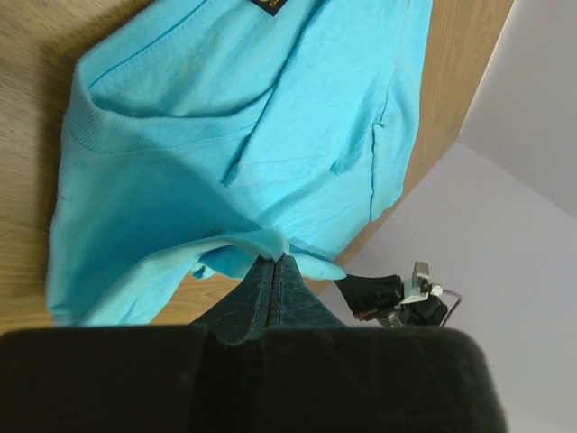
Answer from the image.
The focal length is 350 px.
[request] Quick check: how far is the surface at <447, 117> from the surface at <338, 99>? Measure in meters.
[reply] 0.446 m
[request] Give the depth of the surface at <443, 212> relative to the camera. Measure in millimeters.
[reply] 889 mm
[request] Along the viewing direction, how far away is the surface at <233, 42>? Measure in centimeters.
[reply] 16.4 cm
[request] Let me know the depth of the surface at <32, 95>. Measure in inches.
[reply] 4.8 in
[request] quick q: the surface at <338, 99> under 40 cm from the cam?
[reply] yep
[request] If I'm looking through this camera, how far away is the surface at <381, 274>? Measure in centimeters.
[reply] 90.1 cm
